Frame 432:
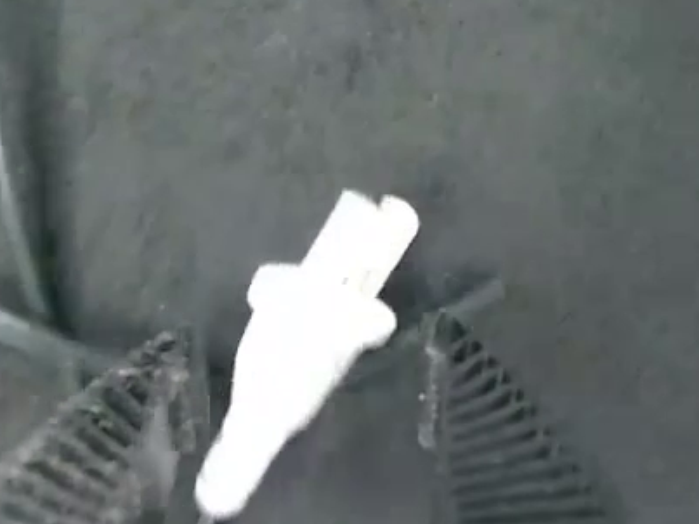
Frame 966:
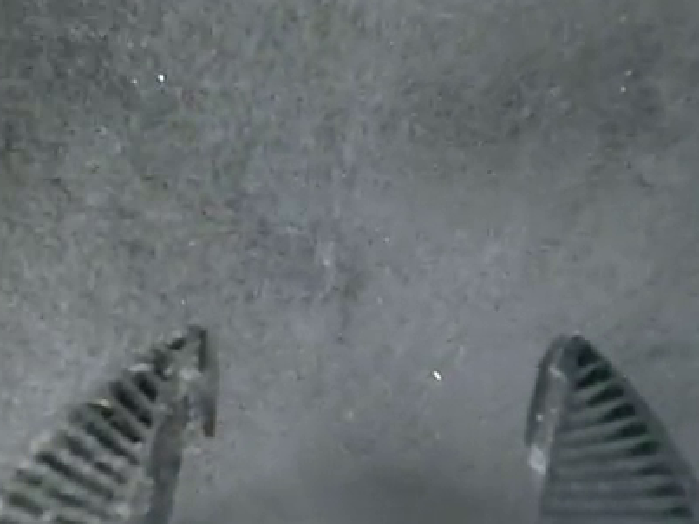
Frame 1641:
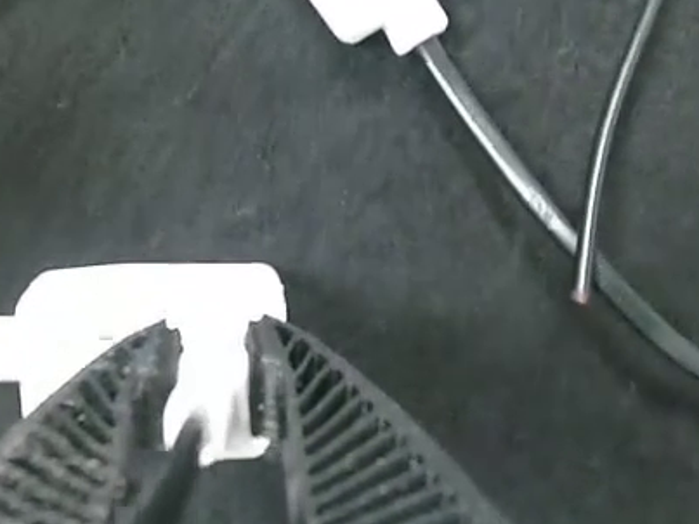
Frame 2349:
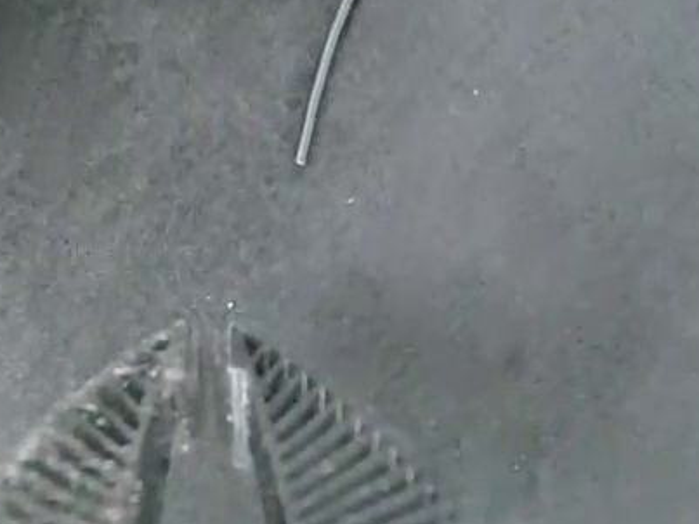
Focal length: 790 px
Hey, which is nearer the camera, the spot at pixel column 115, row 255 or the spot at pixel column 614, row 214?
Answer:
the spot at pixel column 115, row 255
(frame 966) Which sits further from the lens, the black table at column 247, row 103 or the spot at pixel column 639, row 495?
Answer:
the black table at column 247, row 103
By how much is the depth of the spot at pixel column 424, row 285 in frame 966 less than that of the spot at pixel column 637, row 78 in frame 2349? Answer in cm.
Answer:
3.6 cm
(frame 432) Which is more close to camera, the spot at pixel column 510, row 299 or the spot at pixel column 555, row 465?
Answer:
the spot at pixel column 555, row 465
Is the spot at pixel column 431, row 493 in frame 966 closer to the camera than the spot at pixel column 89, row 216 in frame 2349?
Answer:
no
